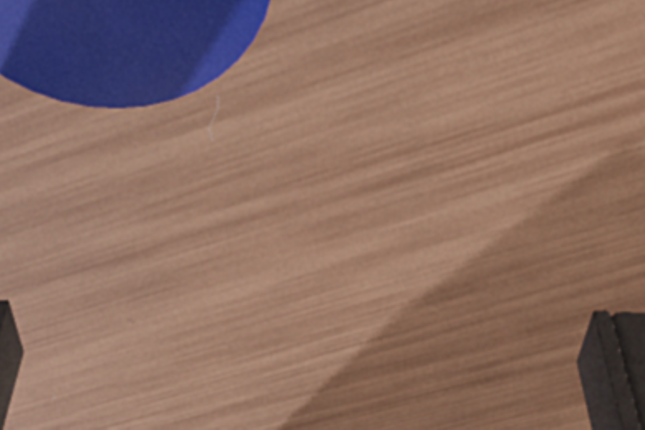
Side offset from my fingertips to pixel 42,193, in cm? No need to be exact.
4 centimetres to the left
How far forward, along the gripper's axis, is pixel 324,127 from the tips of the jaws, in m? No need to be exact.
0.05 metres
